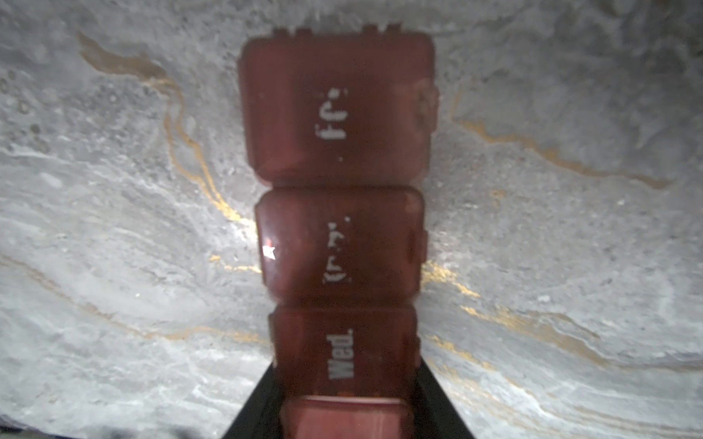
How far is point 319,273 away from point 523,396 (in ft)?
0.35

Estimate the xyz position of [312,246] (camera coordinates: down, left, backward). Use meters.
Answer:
(0.006, 0.009, -0.061)

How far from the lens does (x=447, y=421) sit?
64 millimetres

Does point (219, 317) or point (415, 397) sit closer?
point (415, 397)

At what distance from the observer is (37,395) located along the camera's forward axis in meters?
0.13

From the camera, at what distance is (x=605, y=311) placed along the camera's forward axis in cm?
9.5

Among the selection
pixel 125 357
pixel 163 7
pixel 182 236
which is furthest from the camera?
pixel 125 357

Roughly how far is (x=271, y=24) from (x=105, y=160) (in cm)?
7.0

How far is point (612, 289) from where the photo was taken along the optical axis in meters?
0.09

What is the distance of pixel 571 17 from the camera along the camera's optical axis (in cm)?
6.8

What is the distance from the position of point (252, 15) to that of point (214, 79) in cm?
2.0

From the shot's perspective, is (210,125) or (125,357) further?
(125,357)

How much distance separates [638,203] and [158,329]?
0.18 m

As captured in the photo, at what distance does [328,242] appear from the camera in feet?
0.20

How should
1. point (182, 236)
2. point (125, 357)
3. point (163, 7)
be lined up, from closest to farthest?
1. point (163, 7)
2. point (182, 236)
3. point (125, 357)

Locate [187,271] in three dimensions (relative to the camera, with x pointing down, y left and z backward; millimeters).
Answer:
(19, 62, -99)

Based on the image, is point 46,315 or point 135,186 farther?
point 46,315

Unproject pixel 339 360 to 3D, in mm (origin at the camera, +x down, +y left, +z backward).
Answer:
(34, 3, -69)

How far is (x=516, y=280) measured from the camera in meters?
0.09

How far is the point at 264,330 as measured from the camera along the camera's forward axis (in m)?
0.11

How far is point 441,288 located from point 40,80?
0.14 m

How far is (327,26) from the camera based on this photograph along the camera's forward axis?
0.07 m

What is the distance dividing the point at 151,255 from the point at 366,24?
0.342 feet
